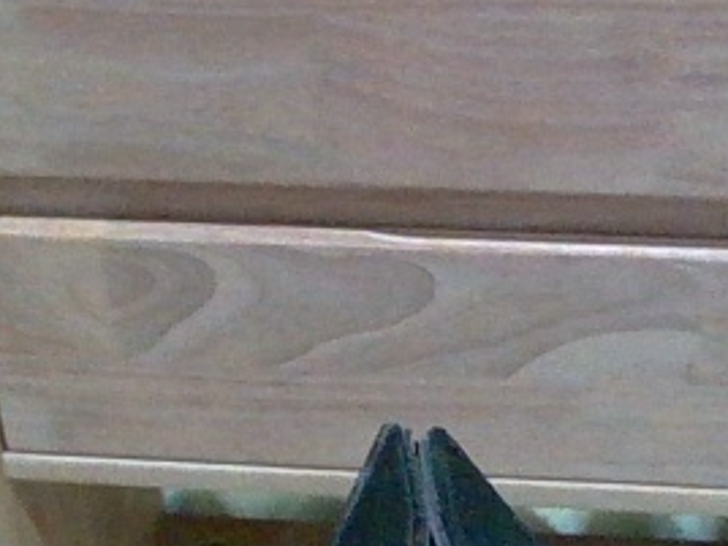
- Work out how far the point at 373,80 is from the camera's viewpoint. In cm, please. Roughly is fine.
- It's 43 cm away.
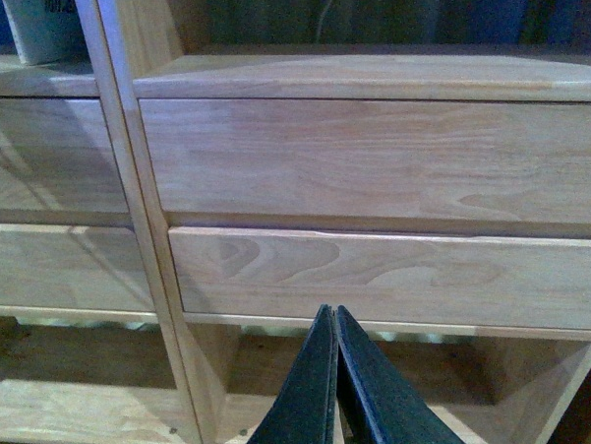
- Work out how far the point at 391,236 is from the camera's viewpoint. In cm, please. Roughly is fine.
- It's 47 cm away.
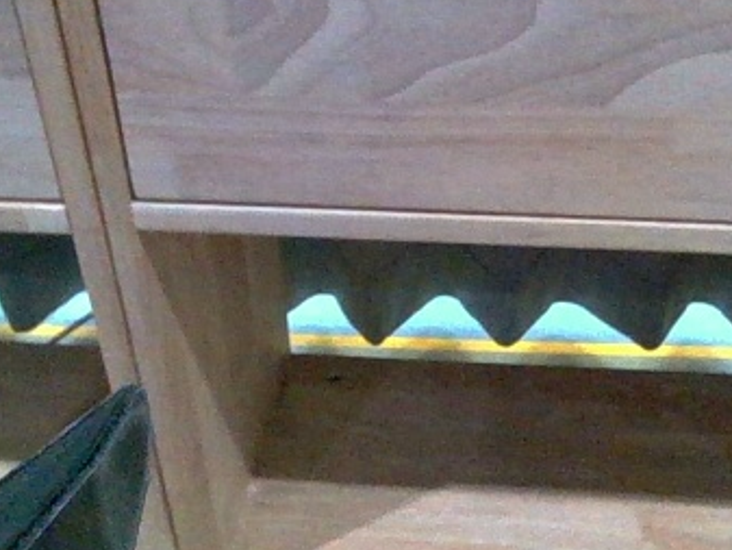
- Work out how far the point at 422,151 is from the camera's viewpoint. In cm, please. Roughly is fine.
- It's 44 cm away.
